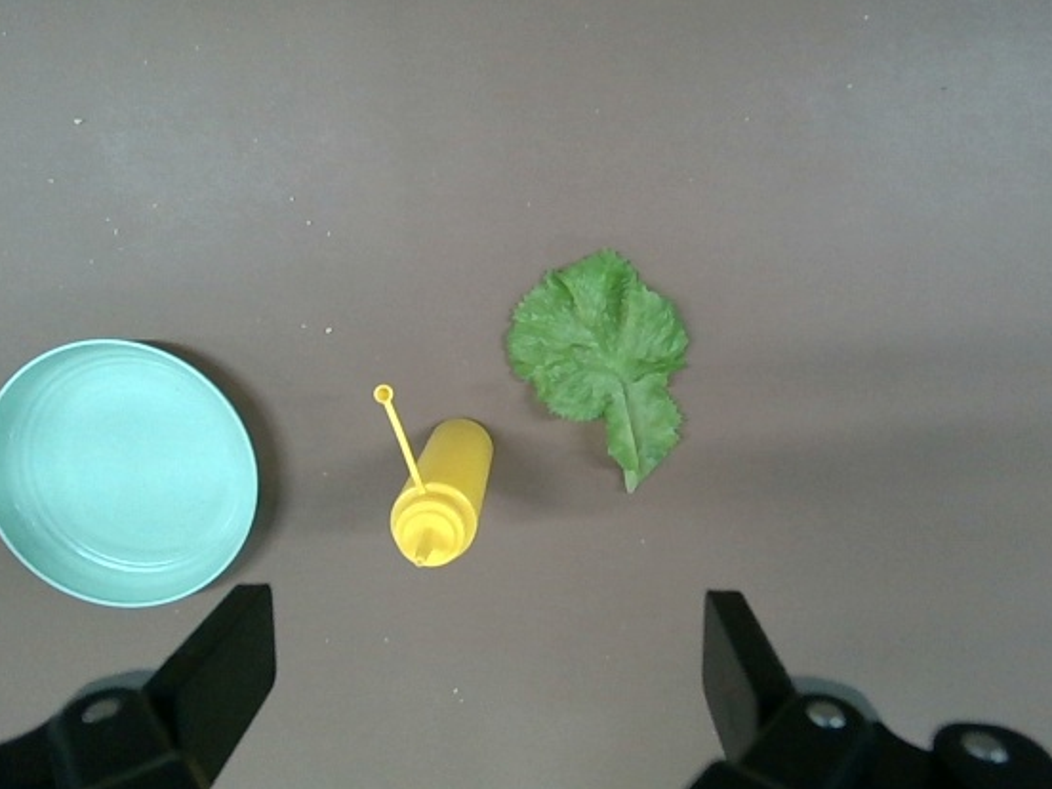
Input: Please work out how wide the crinkled green lettuce leaf is. Round it.
Output: approx. 15 centimetres
Input: what's the real distance the mint-green plate located at (x=117, y=475) to the yellow squeeze bottle located at (x=446, y=492)
Round it.
Output: approx. 30 centimetres
Input: Depth reading at the mint-green plate? Round it.
Output: approx. 54 centimetres
